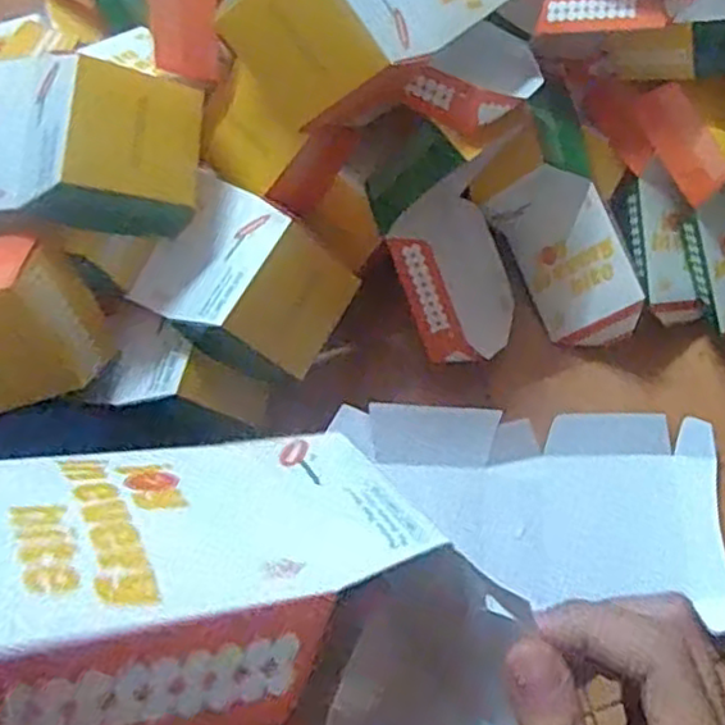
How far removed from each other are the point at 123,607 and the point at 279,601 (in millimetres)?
42

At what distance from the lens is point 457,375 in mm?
664

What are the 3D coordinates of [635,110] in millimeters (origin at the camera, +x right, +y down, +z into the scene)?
(235, -214, 609)

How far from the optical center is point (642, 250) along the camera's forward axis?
624 mm

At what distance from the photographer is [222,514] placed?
0.284 m

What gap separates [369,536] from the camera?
285 millimetres

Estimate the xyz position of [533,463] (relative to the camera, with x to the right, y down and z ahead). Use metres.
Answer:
(0.141, 0.077, 0.645)

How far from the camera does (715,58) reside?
0.546 meters

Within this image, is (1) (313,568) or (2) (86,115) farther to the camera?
(2) (86,115)

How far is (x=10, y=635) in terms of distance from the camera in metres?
0.221

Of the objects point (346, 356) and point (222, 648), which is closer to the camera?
point (222, 648)

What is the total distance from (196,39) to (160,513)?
424 millimetres

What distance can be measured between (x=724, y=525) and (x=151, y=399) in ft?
1.454

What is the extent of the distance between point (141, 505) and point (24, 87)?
0.377 meters

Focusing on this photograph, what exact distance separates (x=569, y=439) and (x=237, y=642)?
1.473 feet

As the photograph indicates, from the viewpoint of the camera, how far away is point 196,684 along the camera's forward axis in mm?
244

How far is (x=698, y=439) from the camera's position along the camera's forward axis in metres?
0.621

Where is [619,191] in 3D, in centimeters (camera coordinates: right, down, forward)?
(22.4, -14.8, 63.6)

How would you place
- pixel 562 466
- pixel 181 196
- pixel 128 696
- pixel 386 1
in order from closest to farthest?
1. pixel 128 696
2. pixel 386 1
3. pixel 181 196
4. pixel 562 466

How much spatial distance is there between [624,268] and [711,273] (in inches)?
2.95

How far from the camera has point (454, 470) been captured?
2.097 feet

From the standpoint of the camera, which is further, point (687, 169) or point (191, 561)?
point (687, 169)

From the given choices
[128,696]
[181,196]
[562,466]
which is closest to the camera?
[128,696]
